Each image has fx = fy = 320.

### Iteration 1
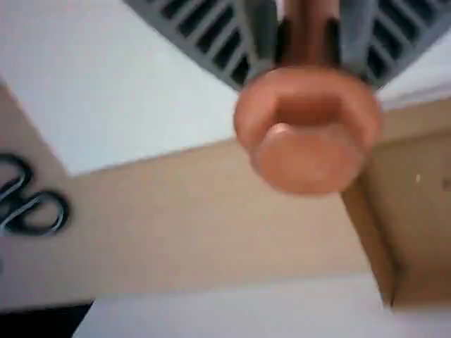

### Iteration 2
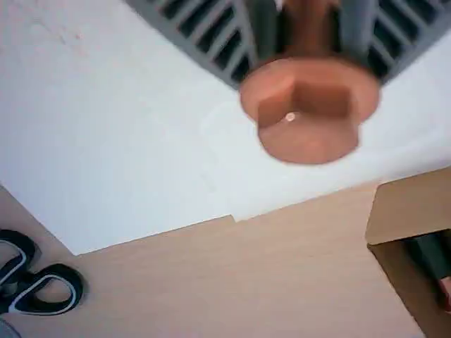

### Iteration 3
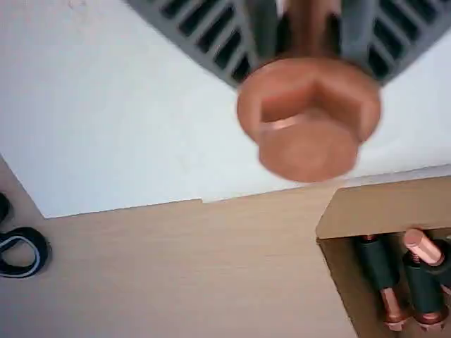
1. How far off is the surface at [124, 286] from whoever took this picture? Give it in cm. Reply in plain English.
It's about 25.3 cm away.
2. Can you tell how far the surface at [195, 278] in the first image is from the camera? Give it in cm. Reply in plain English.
Depth: 38.4 cm.
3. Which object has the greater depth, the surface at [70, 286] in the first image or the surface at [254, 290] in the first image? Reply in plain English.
The surface at [254, 290] in the first image is the farther one.
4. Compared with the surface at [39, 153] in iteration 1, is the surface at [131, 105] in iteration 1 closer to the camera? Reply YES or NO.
YES
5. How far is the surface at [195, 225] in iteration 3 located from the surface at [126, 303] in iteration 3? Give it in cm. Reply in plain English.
approx 8.7 cm
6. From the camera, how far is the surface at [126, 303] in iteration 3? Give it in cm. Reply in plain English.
Looks like 25.1 cm.
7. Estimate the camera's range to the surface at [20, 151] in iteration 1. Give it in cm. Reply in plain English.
Estimated at 35.5 cm.
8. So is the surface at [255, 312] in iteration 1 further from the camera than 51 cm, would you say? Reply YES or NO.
NO
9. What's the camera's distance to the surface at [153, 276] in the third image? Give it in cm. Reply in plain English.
Depth: 24.9 cm.
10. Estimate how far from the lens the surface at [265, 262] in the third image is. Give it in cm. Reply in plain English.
About 23.7 cm from the camera.
